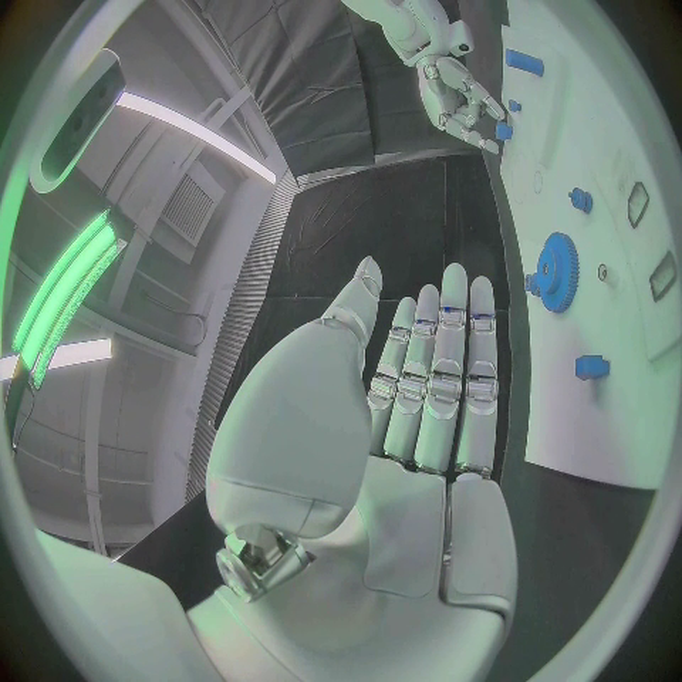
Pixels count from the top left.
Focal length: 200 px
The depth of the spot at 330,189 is 117 centimeters.
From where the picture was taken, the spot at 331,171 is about 124 centimeters away.
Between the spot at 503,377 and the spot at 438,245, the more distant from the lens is the spot at 438,245.
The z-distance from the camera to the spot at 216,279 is 164 centimeters.
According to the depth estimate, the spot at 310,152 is 111 centimeters from the camera.
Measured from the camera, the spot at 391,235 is 86 centimeters away.
